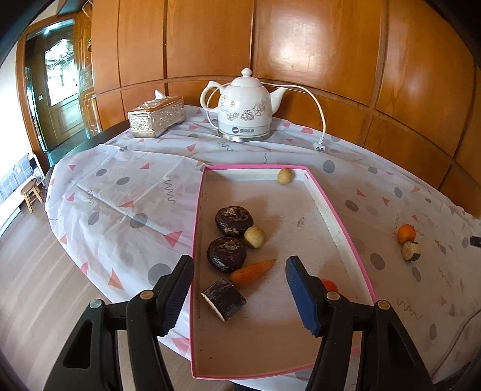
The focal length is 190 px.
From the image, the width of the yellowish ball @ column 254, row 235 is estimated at 1.0 in.
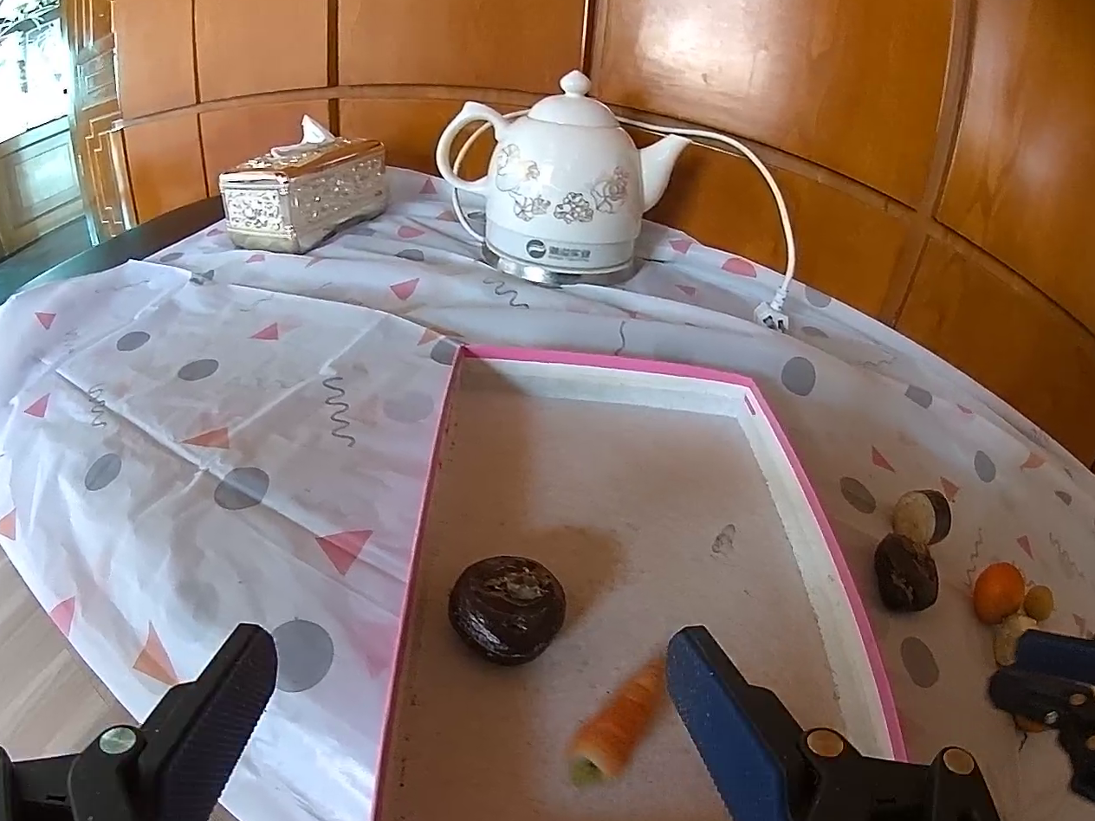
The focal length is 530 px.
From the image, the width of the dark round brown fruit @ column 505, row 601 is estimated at 1.6 in.
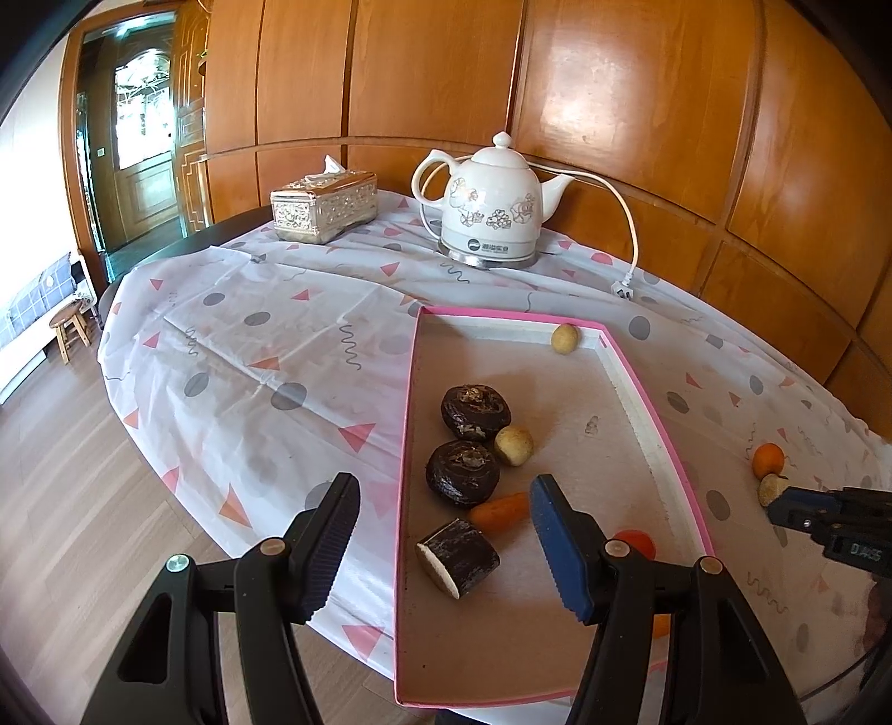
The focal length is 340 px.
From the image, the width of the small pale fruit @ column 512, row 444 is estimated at 1.0 in.
